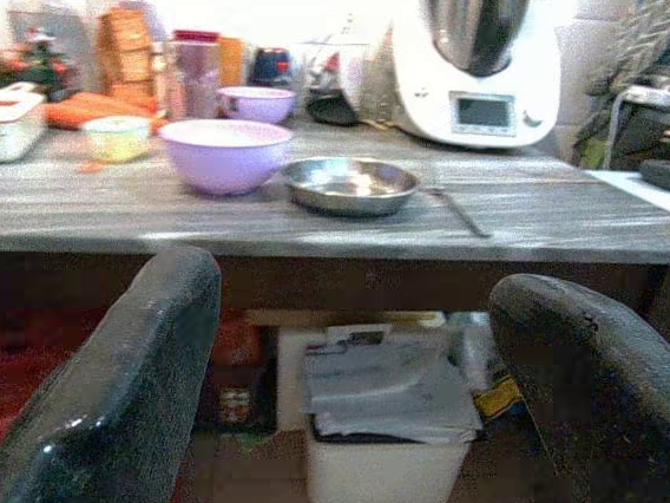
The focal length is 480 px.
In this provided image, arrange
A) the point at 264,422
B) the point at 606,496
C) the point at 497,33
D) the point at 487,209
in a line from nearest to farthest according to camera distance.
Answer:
1. the point at 606,496
2. the point at 487,209
3. the point at 497,33
4. the point at 264,422

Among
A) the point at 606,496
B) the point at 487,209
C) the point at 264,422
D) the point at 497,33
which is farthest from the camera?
the point at 264,422

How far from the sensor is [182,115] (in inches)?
27.24

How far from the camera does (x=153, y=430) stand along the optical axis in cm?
6.7

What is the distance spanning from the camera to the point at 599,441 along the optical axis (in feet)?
0.227

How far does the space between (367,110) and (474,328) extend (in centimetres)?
52.5

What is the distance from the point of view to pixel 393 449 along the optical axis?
88.6cm

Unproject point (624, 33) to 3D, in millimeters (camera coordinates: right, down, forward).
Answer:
(580, -436, 953)

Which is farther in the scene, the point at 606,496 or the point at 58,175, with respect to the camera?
the point at 58,175

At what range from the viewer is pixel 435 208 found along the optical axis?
1.739 feet

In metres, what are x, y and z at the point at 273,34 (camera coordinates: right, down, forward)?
(-0.128, -0.447, 0.979)

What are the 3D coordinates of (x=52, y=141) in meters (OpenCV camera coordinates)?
(-0.416, -0.163, 0.695)

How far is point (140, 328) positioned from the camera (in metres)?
0.068

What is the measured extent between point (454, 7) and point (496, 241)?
55.8 cm

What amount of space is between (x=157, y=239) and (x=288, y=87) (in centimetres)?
63.9

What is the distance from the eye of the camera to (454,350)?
1043 millimetres

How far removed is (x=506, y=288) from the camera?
0.328ft

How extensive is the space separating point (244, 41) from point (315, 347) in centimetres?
64.4

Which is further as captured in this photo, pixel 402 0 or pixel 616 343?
pixel 402 0

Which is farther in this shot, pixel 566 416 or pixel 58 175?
pixel 58 175

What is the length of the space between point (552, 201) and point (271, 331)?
2.185ft

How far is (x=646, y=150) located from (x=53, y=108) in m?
1.045

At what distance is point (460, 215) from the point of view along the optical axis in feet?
1.691
